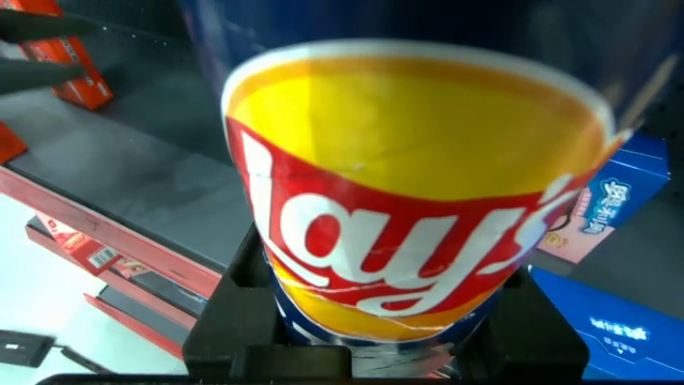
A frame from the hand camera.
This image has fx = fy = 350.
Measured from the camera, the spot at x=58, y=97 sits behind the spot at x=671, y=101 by 0.29 m.
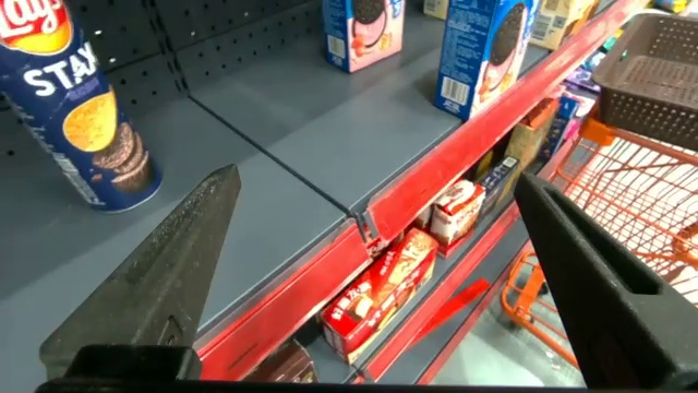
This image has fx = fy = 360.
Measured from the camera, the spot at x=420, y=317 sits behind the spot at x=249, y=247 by 0.39 m.
